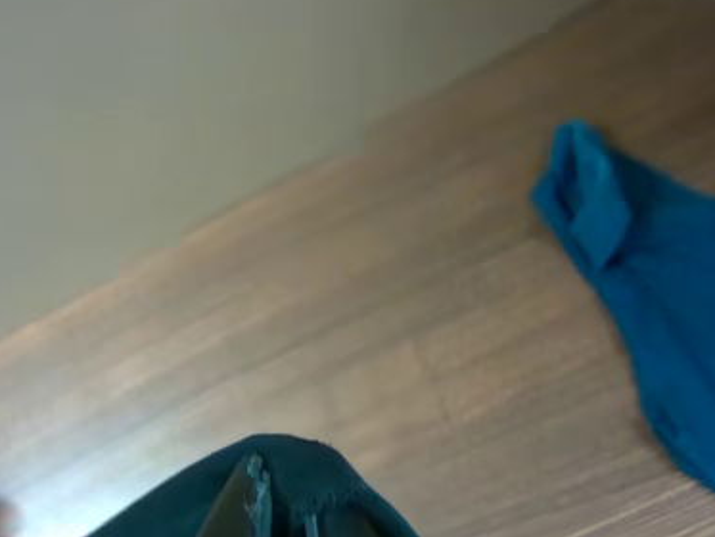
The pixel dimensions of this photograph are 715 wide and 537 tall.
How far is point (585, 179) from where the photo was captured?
2.088ft

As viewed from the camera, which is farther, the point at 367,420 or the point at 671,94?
the point at 671,94

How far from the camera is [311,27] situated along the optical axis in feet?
2.121

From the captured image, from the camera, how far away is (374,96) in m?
0.757

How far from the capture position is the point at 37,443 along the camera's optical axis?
71.7 centimetres

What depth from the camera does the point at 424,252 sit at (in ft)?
2.255

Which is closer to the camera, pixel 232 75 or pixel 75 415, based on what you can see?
pixel 232 75

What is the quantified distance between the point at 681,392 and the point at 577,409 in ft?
0.267

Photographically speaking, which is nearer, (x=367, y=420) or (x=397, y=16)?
(x=367, y=420)

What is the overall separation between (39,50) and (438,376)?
1.595 ft

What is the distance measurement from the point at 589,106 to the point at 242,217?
0.428 metres

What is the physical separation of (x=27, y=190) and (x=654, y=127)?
2.227 ft

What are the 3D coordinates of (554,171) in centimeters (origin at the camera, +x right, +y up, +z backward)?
(20.3, 10.1, -66.5)

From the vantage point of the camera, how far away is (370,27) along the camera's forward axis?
678 mm

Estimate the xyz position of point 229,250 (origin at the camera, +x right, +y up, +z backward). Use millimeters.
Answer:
(-162, 23, -771)

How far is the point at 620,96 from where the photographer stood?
70.9 centimetres

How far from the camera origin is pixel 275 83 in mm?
681

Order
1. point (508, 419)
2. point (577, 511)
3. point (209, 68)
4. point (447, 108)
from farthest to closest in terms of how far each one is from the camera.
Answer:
1. point (447, 108)
2. point (209, 68)
3. point (508, 419)
4. point (577, 511)

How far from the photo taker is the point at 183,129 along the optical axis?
67.7 centimetres

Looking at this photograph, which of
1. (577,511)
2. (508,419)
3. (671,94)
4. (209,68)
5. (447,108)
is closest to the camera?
(577,511)

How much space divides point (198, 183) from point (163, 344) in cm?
20.0

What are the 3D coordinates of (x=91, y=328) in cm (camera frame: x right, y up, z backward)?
(-34.5, -7.8, -77.7)

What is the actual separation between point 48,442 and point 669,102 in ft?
2.620
